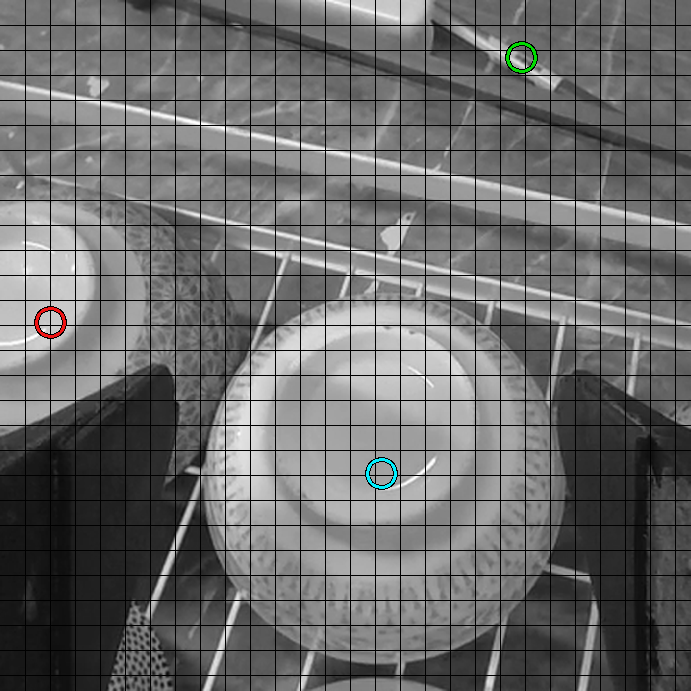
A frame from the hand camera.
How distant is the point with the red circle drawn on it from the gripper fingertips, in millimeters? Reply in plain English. The fingertips are 99 millimeters from the point with the red circle drawn on it.
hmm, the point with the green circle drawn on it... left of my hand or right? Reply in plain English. I'd say right.
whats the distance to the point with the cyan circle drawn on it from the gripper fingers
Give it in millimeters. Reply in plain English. 34 millimeters, roughly.
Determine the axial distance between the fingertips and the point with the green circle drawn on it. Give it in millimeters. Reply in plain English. I'd say 227 millimeters.
